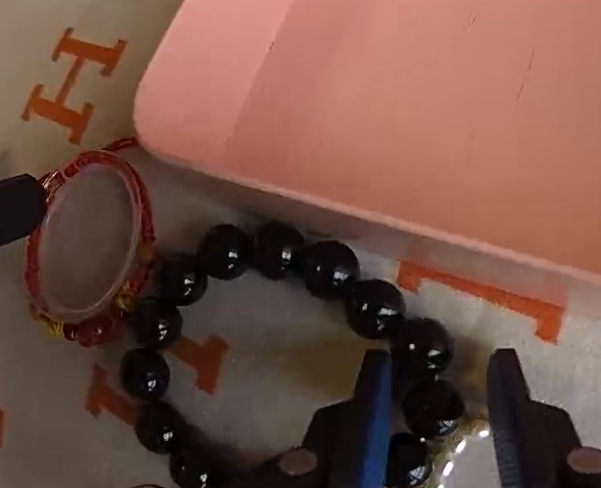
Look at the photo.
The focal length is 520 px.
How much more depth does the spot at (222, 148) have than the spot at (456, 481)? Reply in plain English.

32 mm farther.

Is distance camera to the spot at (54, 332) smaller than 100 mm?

no

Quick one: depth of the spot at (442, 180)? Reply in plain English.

133 mm.

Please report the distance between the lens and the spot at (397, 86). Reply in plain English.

I'd estimate 142 mm.

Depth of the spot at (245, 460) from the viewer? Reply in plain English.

Roughly 137 mm.

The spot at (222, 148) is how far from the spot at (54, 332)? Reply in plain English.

Around 84 mm, point to point.

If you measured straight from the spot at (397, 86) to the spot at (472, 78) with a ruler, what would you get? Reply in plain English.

Estimated: 22 mm.

